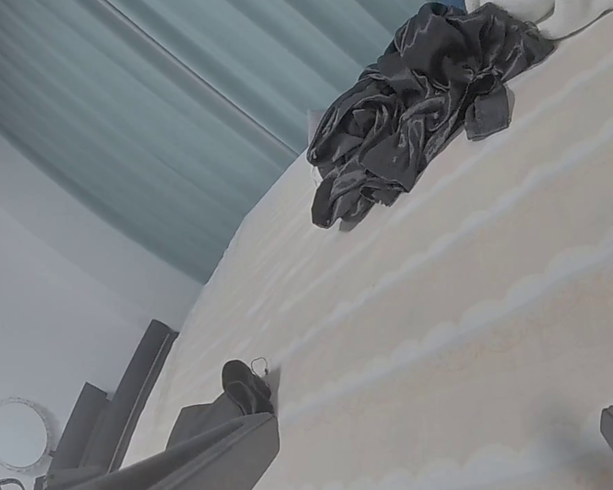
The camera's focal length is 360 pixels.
Q1. Which one is farther, camera-wise: pixel (433, 181) or pixel (452, 474)?
A1. pixel (433, 181)

Q2. Pixel (248, 33) further away than pixel (410, 429)?
A2. yes

Q3. As seen in the photo, which lies farther from the camera: pixel (158, 17) or pixel (463, 200)?
A3. pixel (158, 17)

Q4. Report the depth value at pixel (192, 270). Use centimeters.
A4. 294.9 cm

Q5. how far away is pixel (192, 270) from pixel (452, 474)
Use centimeters.
A5. 298.4 cm

